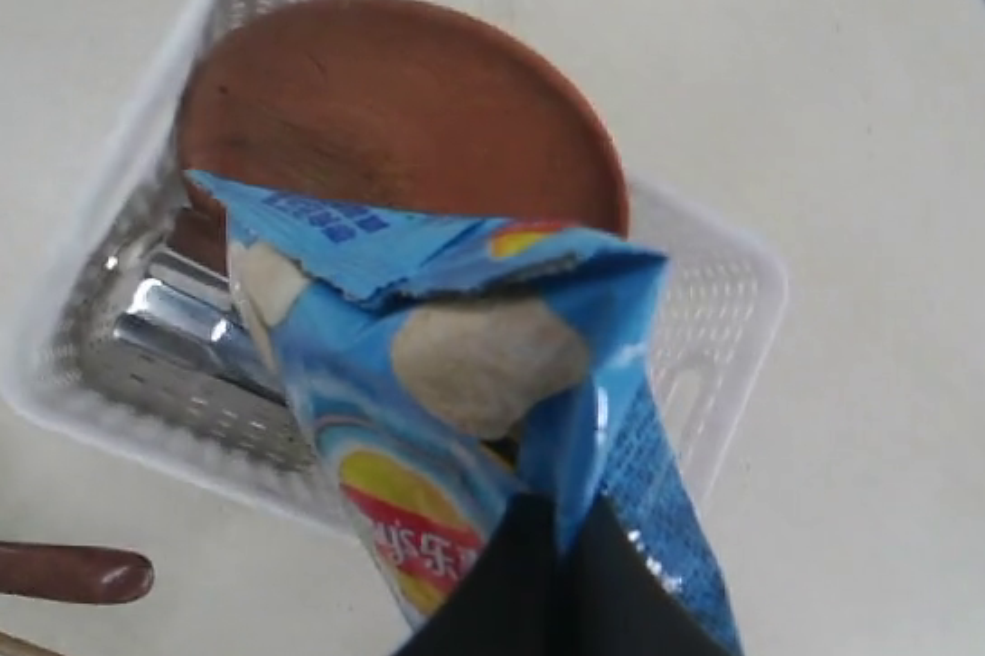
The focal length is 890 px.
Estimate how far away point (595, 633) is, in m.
0.08
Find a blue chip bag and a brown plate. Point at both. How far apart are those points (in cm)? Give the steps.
Blue chip bag: at (456, 358), depth ≈ 12.5 cm
Brown plate: at (367, 100), depth ≈ 27.2 cm
Difference across the image ≈ 8.5 cm
Depth difference = 27.2 − 12.5 = 14.7 cm
Straight-line distance = √(difference across the image² + depth difference²) = √(8.5² + 14.7²) = 17.0 cm
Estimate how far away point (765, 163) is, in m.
0.42
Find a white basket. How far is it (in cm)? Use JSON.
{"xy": [718, 322], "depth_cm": 40.7}
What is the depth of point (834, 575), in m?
0.44
